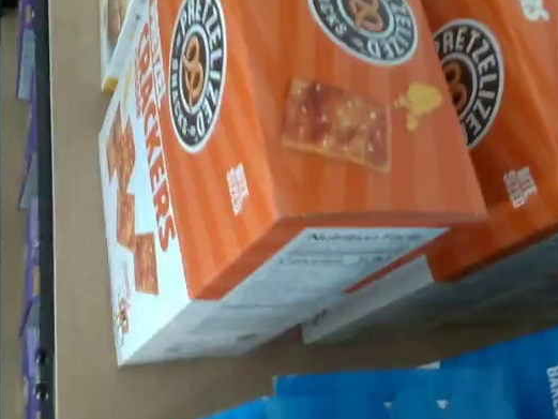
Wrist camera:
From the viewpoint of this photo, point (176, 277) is 0.245 meters away.
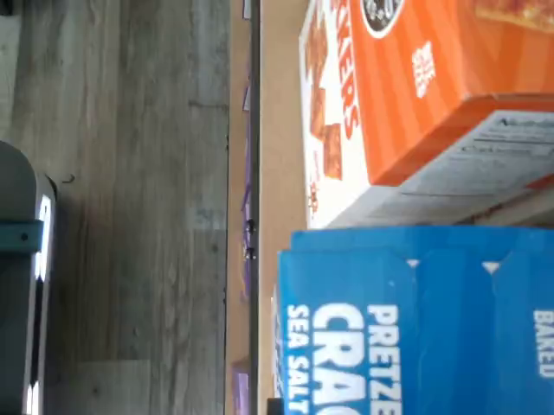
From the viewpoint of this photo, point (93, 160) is 1.048 meters away.
